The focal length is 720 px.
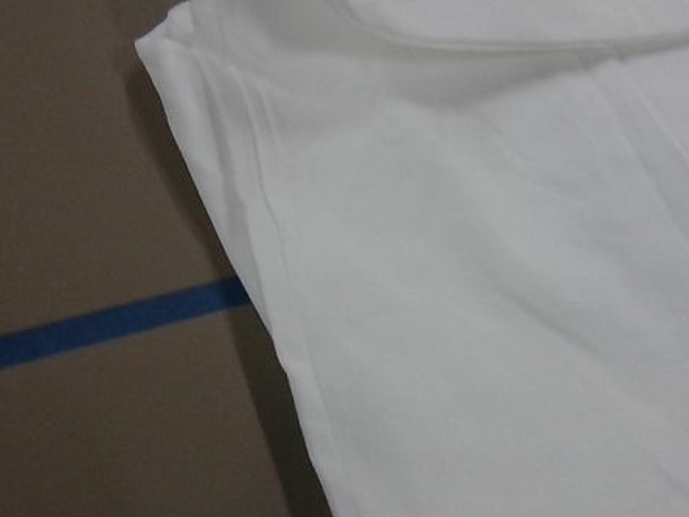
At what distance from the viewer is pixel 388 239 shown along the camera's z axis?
23.7cm

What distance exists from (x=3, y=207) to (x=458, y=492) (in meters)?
0.160

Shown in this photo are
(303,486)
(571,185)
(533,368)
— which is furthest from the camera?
(571,185)

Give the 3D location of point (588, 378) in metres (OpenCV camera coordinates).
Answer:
(0.079, 0.038, 0.234)

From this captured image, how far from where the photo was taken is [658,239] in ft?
0.835

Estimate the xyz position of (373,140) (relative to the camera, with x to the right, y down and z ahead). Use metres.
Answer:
(0.010, -0.041, 0.248)

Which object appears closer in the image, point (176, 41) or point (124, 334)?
point (124, 334)

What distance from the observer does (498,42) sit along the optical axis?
0.270 meters

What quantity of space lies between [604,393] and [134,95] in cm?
18.1

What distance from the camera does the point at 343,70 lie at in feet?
0.832

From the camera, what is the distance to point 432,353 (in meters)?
0.225

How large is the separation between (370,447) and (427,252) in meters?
0.067

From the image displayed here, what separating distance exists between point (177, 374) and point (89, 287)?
0.037 meters

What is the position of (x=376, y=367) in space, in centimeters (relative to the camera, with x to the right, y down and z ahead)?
(1.0, 3.3, 21.9)

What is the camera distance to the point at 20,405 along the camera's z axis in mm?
197

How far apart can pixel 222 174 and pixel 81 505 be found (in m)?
0.106

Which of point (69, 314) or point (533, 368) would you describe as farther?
point (533, 368)

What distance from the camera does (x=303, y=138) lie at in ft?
0.796

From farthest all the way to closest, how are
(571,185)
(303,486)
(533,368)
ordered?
(571,185) > (533,368) > (303,486)

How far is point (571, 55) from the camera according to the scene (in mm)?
278

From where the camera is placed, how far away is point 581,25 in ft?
0.934

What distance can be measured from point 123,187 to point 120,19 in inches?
2.53

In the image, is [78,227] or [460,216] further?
[460,216]
